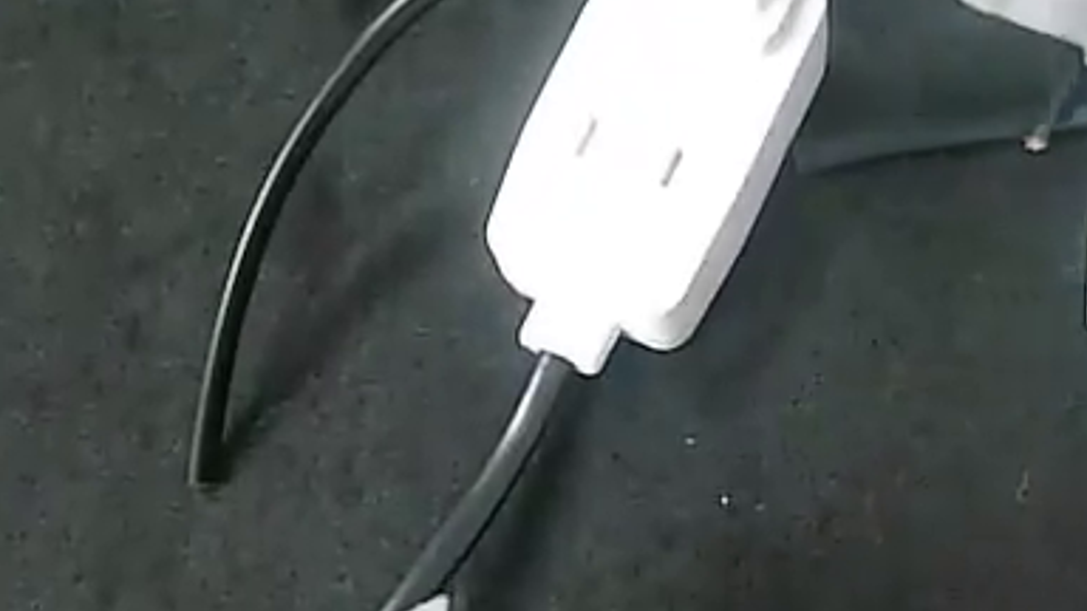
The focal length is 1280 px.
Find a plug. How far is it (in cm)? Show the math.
Position in the image: (680, 86)
Edge pixels: (573, 32), (801, 120)
Apparent size = √((801 − 573)² + (120 − 32)²) = 244 px
True size ≈ 3.1 cm
Distance from the camera = focal length × true size ÷ apparent size = 1280 × 3.1 ÷ 244 = 16.3 cm
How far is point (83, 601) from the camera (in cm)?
18.6
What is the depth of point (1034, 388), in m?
0.166
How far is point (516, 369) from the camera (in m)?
0.181
